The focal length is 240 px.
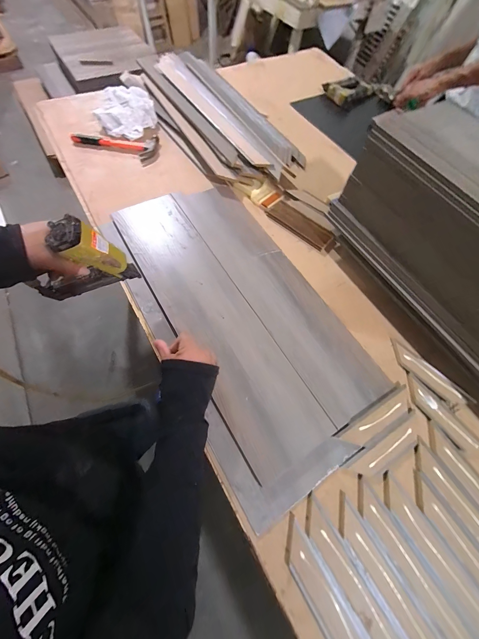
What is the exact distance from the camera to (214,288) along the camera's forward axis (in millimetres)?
537

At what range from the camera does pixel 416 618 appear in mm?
344

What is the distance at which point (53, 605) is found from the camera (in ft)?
0.597

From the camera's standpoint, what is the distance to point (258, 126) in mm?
776

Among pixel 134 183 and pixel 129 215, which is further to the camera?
pixel 134 183

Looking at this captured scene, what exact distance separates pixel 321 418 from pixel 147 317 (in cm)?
39.8

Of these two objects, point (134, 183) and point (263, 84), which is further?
point (263, 84)

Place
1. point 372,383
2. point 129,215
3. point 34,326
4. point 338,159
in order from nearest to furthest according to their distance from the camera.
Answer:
point 372,383 < point 129,215 < point 338,159 < point 34,326

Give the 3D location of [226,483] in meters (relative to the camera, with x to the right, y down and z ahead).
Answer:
(-0.022, 0.273, 0.405)

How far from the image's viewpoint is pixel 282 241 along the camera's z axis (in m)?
0.654

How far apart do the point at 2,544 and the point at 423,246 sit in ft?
2.331

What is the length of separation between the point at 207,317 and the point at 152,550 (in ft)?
1.156

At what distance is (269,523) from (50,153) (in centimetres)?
242.4

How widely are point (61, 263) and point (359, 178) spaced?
0.570 meters

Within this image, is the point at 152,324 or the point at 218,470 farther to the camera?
the point at 152,324

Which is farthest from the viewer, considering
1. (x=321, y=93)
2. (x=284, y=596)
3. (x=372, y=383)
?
(x=321, y=93)

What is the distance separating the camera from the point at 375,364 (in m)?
0.508

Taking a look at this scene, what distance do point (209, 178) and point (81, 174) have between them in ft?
1.182

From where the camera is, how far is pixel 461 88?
0.764m

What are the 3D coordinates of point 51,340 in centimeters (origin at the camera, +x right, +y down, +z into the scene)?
(-103.2, 11.7, 133.7)

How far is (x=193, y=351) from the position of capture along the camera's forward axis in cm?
37.6

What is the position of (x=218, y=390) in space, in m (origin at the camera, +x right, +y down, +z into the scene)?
(-0.039, 0.132, 0.455)

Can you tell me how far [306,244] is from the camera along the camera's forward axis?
644 mm
